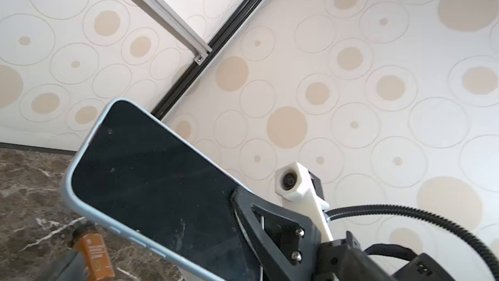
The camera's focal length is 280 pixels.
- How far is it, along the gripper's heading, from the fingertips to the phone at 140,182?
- 2.7 inches or so.
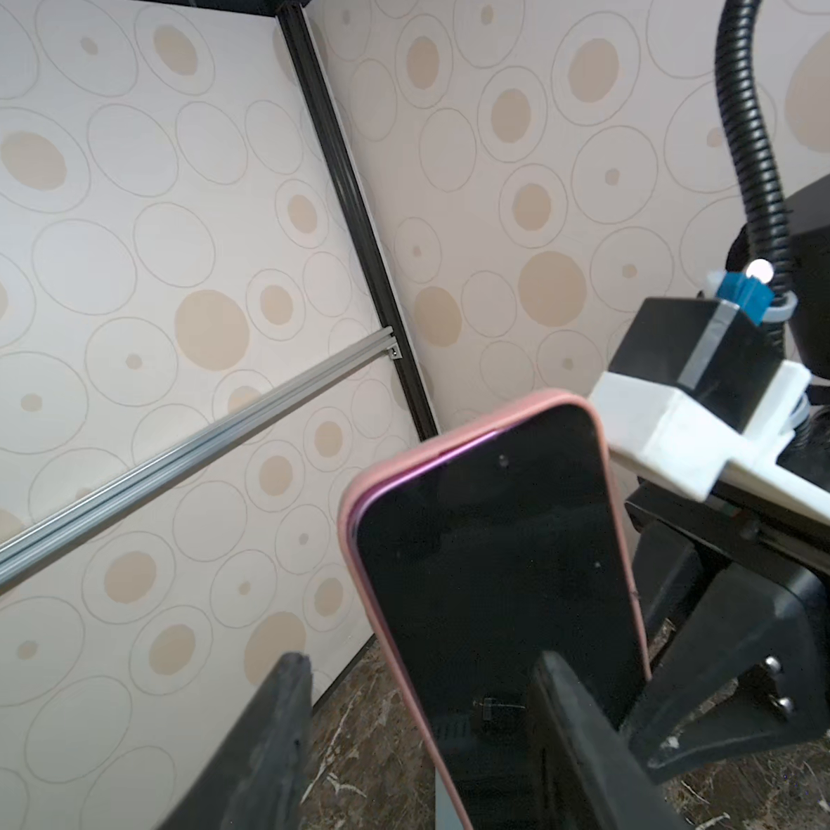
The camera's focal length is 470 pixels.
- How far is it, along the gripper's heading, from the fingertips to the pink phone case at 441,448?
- 1.5 inches or so.
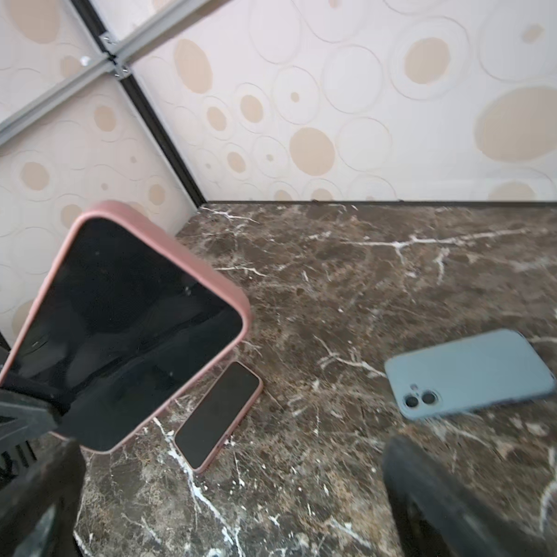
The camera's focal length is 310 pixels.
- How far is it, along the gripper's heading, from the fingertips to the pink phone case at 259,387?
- 11.0 inches or so.
